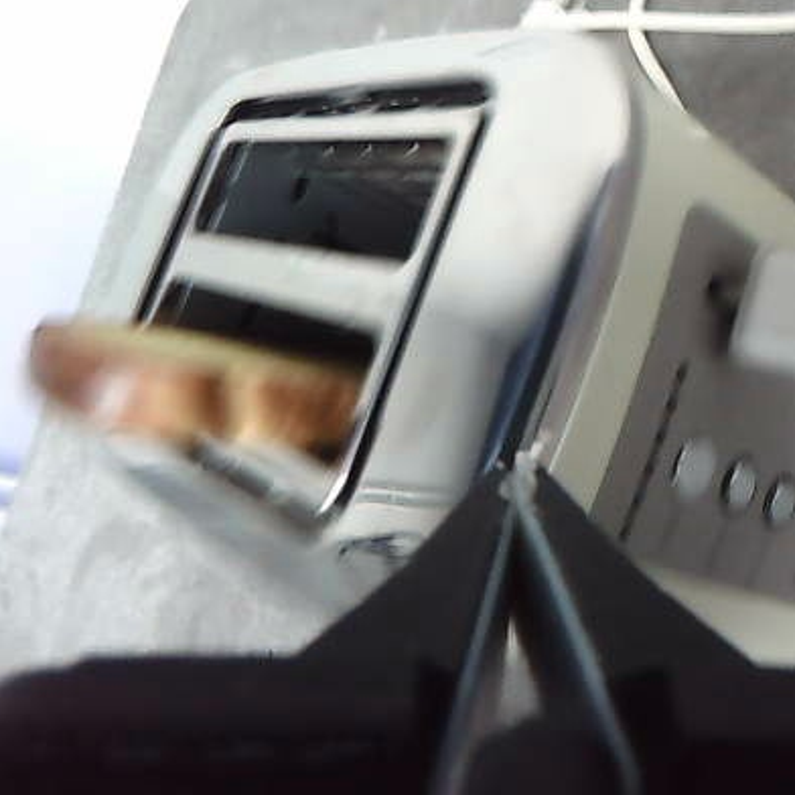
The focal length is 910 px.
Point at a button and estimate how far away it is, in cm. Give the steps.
Position in the image: (694, 465)
Opposite edges: (681, 495), (708, 440)
Size in pixels = sqrt((708 - 681)^2 + (495 - 440)^2) = 61 px
Physical size: about 1.5 cm
Distance = focal length * physical size / size in pixels = 910 * 1.5 / 61 = 22.4 cm
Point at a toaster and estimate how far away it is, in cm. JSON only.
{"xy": [554, 276], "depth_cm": 19.5}
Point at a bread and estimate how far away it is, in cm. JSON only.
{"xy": [181, 388], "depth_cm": 22.4}
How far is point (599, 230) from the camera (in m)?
0.195
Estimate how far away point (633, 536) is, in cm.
21.1
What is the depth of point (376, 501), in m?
0.206
